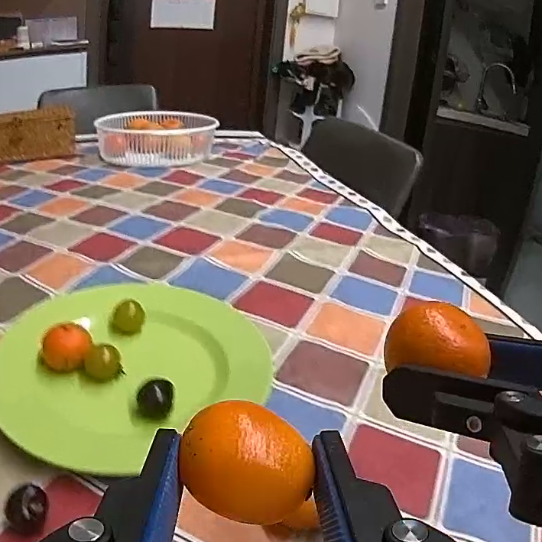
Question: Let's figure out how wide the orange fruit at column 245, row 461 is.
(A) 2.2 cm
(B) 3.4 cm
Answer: B

